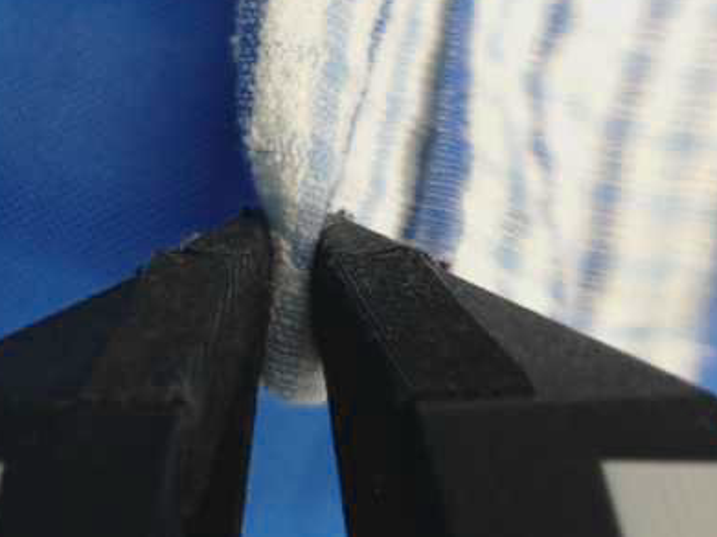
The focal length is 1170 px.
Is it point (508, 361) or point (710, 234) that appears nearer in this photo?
point (508, 361)

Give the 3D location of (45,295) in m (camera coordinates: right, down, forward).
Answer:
(-0.055, 0.005, 0.204)

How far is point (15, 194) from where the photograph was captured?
20.1 cm

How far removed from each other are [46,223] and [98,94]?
0.081ft

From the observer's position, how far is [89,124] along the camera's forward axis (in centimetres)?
20.3

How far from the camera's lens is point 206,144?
0.207 meters

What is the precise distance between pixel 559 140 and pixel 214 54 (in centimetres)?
6.4

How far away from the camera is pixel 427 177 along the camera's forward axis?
204 millimetres

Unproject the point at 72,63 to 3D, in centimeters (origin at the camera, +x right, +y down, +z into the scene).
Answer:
(-5.0, -3.6, 20.1)

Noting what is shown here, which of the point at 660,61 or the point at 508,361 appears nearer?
the point at 508,361

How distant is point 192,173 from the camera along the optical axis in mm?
207

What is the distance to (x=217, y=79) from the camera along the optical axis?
0.206 meters

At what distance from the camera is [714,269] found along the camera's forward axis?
0.236m

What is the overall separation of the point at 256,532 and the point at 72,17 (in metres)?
0.101

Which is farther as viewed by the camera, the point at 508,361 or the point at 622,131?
the point at 622,131

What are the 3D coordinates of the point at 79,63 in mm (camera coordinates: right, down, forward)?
(-49, -36, 202)

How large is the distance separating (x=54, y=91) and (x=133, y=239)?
30 mm

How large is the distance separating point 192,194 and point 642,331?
0.297 ft

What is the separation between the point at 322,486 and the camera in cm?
22.4

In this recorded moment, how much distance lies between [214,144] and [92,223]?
26 mm

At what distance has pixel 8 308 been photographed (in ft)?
0.665
